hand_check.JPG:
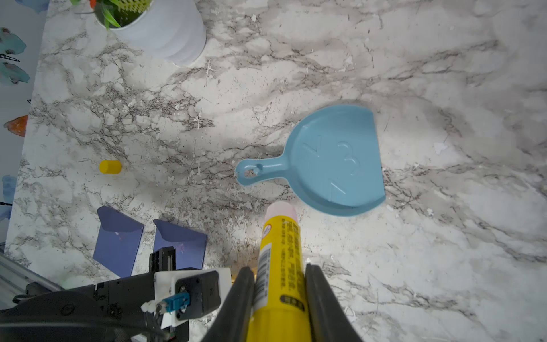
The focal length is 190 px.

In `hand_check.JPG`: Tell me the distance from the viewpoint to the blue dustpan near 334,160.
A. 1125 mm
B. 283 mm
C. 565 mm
B
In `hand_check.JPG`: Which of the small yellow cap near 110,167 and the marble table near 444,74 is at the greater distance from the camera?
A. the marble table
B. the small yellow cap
B
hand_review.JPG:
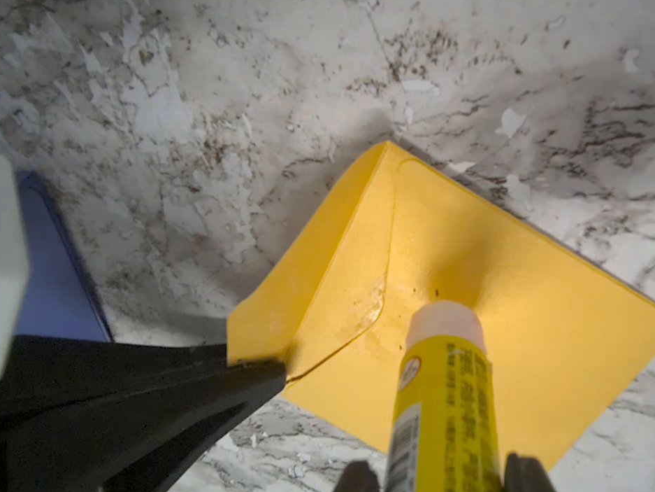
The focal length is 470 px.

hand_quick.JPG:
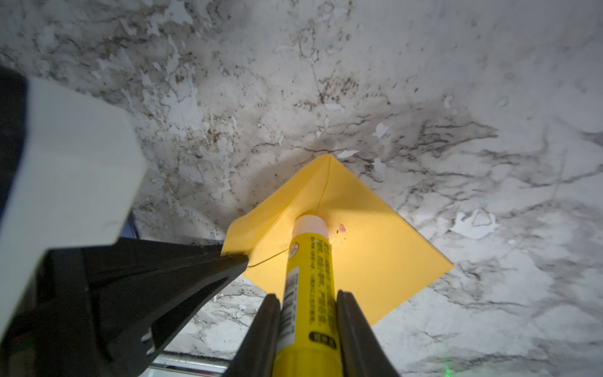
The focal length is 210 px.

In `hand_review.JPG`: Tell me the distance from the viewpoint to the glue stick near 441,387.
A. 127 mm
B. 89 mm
B
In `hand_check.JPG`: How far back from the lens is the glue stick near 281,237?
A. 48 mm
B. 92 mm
B
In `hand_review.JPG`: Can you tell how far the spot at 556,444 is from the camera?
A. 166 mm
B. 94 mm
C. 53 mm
A
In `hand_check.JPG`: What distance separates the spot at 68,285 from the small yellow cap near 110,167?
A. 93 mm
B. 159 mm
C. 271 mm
C
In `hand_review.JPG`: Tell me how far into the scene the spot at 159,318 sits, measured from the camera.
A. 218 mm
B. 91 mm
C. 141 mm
A
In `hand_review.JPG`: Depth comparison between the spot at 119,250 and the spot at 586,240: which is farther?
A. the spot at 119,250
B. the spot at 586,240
A
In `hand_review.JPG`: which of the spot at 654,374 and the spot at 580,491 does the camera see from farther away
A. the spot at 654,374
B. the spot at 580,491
B
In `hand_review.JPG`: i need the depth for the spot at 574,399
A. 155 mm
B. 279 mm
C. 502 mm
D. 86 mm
A
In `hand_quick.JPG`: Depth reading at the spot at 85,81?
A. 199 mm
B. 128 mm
B
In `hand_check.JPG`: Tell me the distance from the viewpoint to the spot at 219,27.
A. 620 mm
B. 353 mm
B
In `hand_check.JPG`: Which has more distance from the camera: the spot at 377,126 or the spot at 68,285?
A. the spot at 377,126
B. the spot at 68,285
B
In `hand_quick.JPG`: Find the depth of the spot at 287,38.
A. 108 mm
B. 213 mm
A
